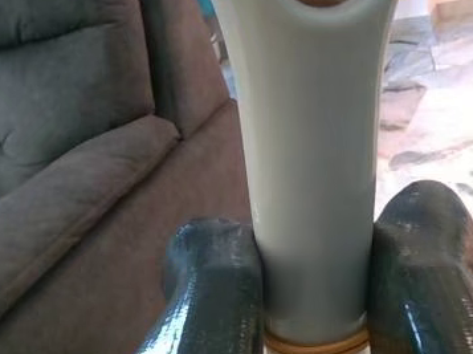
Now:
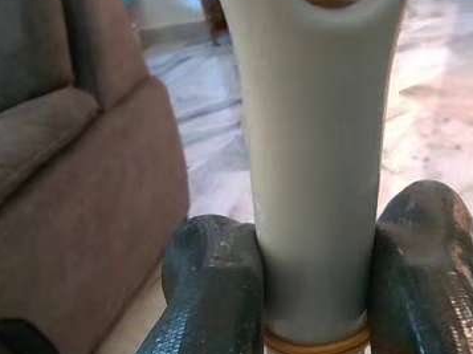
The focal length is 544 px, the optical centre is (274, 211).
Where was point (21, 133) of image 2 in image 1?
[101, 167]
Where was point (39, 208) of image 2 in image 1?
[116, 245]
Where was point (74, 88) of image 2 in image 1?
[155, 116]
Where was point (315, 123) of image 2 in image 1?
moved
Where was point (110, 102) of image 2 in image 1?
[190, 129]
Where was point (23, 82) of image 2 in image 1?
[104, 113]
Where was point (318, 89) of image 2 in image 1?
moved
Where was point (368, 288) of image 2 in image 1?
on the gripper
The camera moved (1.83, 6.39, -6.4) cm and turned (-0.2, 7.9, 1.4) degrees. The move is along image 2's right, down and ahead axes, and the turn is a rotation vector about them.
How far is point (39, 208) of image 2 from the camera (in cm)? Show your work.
Same point in image 1: (116, 245)
Lens distortion: small
With the camera's turn undone = (116, 245) rotated by (0.2, -7.9, -1.4) degrees = (32, 250)
Shift in y = 250 − 208 = 42 px
Pixels from centre = 250 − 211 = 39 px
Depth = (focal length × move down − pixels from centre × move ahead) ÷ shift = (544 × 6.39 − 39 × (-6.4)) ÷ 42 = (3476.16 − (-249.6)) ÷ 42 = 3725.76 ÷ 42 = 88.7 cm
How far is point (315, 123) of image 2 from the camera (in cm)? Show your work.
Same point in image 1: it moved, so can't triangulate
Depth ≈ 7.3 cm
